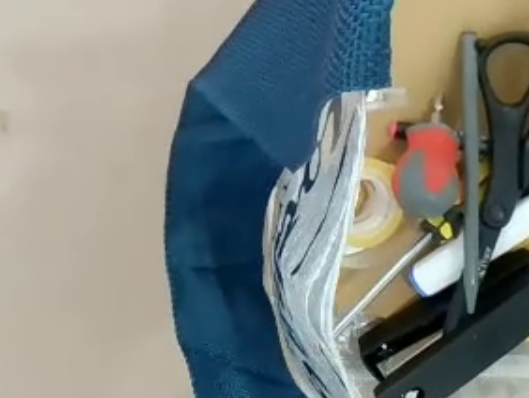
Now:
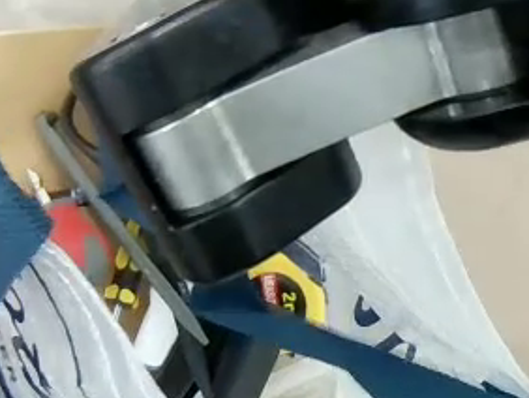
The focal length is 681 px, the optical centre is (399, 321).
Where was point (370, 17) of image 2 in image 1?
moved
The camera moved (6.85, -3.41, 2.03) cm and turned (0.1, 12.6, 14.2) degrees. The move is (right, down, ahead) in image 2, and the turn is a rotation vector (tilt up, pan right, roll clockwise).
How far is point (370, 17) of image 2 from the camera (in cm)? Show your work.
Match in image 1: it moved, so can't triangulate
Estimated depth ≈ 6.4 cm
